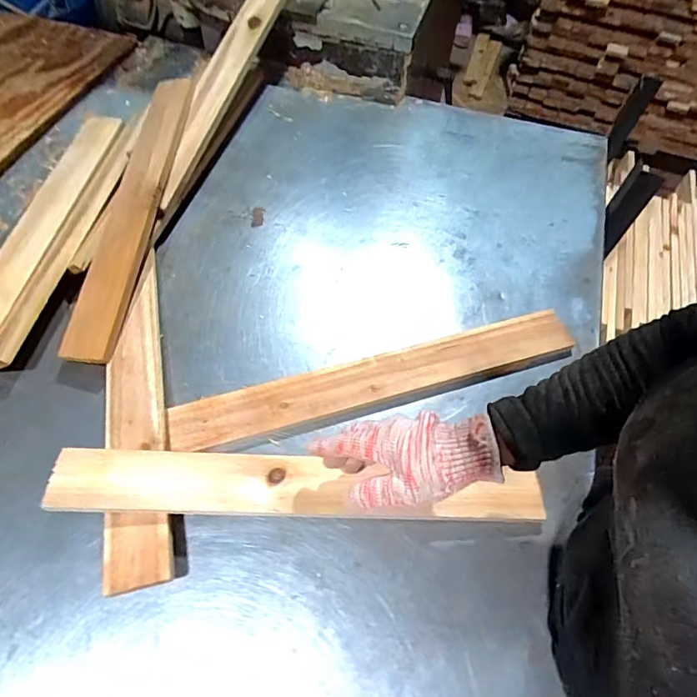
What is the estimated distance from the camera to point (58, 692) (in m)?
0.42

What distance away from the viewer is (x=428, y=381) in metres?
0.57

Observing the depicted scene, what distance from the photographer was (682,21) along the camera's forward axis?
1374mm

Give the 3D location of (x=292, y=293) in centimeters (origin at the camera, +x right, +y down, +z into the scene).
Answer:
(-7.7, -7.5, 63.8)

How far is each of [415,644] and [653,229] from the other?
0.96 meters

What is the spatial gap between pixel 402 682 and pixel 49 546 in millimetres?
367

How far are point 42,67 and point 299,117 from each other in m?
0.48

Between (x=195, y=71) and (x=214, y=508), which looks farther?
(x=195, y=71)

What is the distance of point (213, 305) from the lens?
2.038 ft

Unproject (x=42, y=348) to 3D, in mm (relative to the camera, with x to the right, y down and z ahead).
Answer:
(-378, -1, 580)

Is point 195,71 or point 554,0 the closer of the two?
point 195,71

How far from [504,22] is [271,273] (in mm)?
2397

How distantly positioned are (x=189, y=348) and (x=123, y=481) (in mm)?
188

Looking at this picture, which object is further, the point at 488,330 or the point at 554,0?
the point at 554,0

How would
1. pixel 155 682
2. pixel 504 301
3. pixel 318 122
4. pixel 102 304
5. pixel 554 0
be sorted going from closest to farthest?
pixel 155 682, pixel 102 304, pixel 504 301, pixel 318 122, pixel 554 0

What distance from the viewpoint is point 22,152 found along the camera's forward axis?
75.9cm

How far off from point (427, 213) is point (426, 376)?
0.29 metres

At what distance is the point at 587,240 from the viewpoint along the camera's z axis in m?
0.71

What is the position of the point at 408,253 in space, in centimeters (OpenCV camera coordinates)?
(8.8, -13.9, 68.1)

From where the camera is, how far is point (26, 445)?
53.1cm

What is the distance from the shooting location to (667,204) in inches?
40.04

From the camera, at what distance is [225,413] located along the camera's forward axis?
0.54 m

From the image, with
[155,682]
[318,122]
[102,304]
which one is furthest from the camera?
[318,122]
